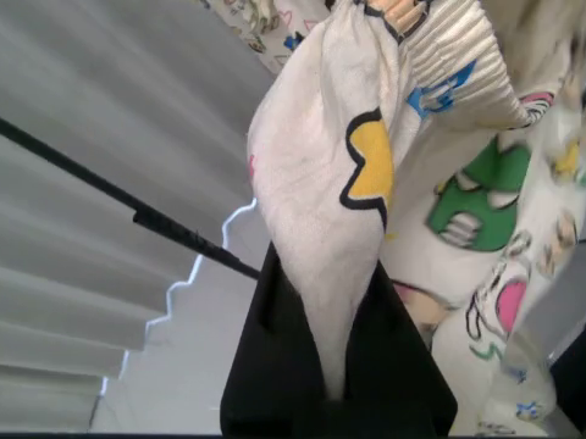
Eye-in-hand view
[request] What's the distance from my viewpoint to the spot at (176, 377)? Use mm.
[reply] 1435 millimeters.
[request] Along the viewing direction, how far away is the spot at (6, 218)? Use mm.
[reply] 1122 millimeters.
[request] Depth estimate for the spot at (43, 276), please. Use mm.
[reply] 1252 millimeters.
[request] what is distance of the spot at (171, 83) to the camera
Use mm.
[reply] 1192 millimeters.
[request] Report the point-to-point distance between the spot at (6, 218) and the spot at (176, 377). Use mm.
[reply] 782 millimeters.
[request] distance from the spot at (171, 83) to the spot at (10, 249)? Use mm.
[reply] 705 millimeters.
